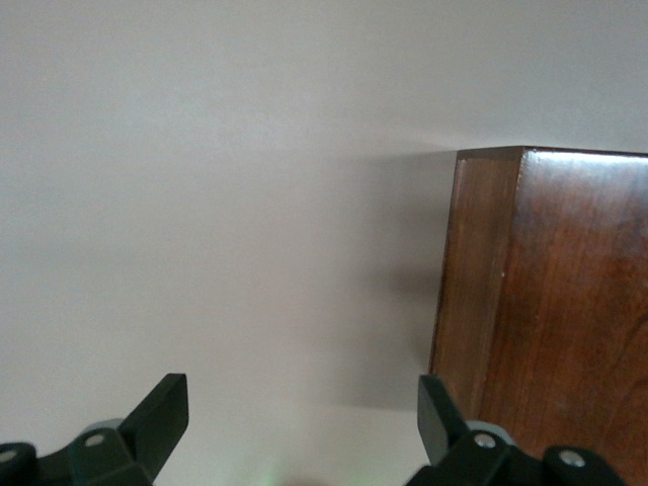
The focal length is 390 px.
The arm's lateral step to align the jaws with the box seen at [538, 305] is 20.4 centimetres right.
The fingertips would draw even with the box after a forward move of 19.5 centimetres.
